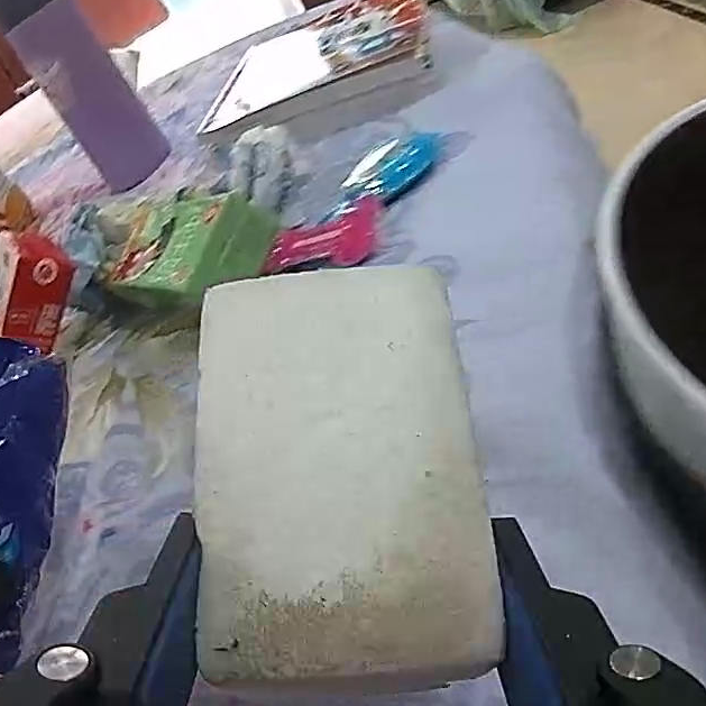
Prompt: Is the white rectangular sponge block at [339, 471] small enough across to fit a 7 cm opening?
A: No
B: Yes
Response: B

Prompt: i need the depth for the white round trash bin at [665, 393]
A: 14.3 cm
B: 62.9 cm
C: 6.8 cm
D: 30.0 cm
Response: A

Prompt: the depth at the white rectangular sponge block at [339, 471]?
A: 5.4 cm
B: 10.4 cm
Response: B

